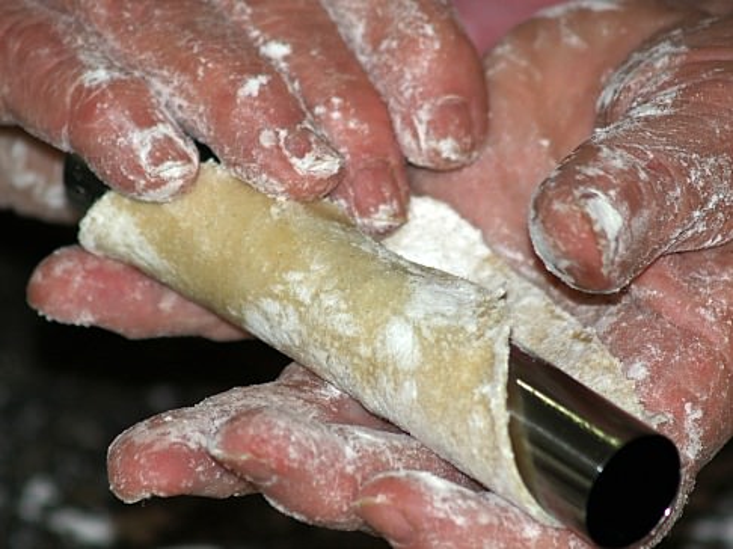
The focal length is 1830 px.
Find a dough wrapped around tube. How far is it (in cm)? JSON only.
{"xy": [361, 312], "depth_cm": 35.5}
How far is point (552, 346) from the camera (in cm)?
37.0
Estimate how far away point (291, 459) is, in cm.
33.2
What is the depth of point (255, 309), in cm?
37.2
